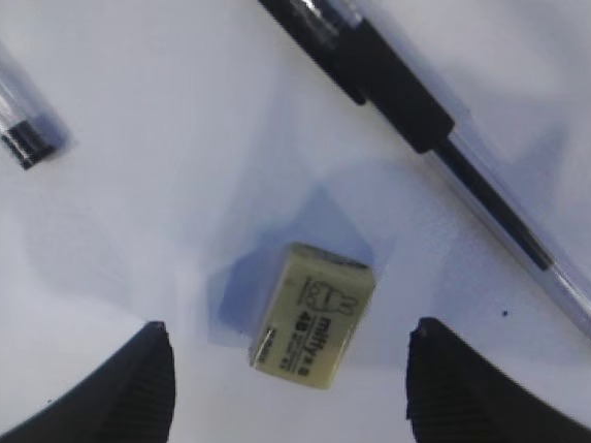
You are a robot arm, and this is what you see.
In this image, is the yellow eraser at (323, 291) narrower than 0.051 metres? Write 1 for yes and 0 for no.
1

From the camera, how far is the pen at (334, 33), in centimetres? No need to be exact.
10 centimetres

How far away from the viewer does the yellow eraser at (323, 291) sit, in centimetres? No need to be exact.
12 centimetres

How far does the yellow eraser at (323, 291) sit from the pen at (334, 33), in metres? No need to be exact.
0.06 metres

